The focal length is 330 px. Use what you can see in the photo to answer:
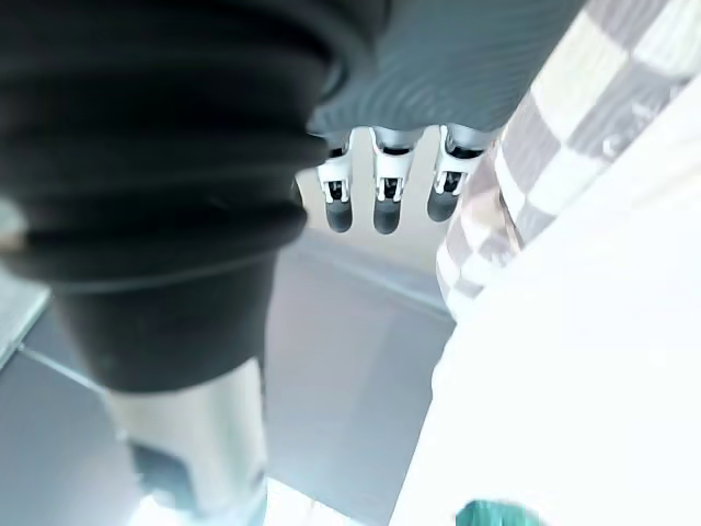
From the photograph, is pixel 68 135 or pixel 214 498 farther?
pixel 214 498

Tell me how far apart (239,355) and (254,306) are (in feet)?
0.035

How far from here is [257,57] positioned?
0.161ft

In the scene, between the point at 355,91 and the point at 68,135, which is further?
the point at 355,91

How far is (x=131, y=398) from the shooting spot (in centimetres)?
6.2

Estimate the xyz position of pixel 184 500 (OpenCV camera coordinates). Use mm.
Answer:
(-33, 47, 69)

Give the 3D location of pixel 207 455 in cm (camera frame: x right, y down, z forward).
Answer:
(-2.8, 3.7, 6.8)

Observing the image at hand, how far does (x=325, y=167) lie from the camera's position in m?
0.156

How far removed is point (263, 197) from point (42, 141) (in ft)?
0.104

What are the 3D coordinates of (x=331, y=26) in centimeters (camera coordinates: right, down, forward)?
(-0.2, -4.1, 5.4)

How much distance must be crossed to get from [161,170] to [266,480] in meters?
0.075

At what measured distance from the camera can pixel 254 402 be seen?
2.92 inches

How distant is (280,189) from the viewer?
0.064m

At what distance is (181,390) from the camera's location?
0.207ft

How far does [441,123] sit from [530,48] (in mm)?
27

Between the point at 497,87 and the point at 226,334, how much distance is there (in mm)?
89

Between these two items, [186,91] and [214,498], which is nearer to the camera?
[186,91]

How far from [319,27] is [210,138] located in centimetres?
2.5

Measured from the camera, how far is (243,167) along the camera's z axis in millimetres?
56

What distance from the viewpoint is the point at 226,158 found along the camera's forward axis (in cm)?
5.3

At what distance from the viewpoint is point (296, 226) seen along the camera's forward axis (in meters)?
0.065
